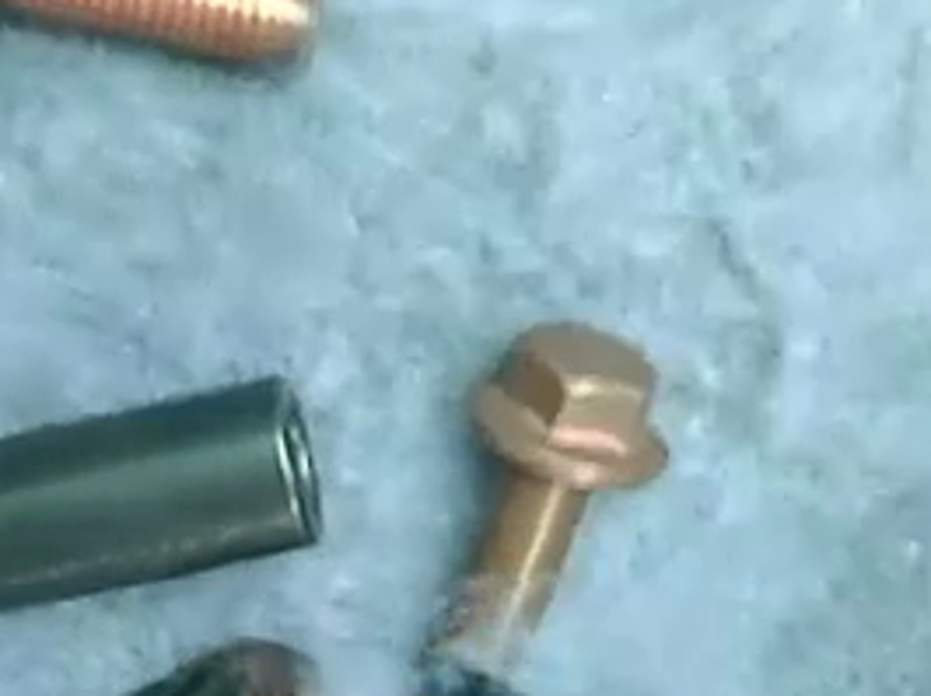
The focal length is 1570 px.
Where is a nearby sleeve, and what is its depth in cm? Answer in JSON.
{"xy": [138, 487], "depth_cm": 15.3}
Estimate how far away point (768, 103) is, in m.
0.153
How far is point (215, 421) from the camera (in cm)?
15.3
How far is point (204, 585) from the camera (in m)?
0.172
